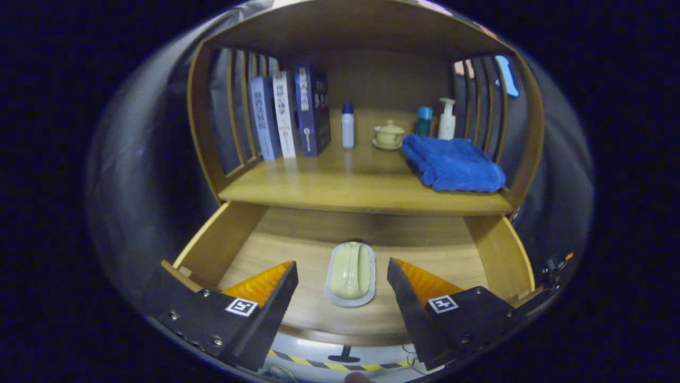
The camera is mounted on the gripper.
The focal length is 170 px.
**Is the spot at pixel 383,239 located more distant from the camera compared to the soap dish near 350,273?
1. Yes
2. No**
1

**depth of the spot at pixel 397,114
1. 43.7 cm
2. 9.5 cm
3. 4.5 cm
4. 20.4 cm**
1

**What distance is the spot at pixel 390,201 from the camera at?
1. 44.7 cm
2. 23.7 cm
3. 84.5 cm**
2

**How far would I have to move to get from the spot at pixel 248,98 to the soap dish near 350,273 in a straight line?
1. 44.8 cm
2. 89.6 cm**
1

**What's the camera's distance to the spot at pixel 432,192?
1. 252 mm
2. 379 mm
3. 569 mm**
1

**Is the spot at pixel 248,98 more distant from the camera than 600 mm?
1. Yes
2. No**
2

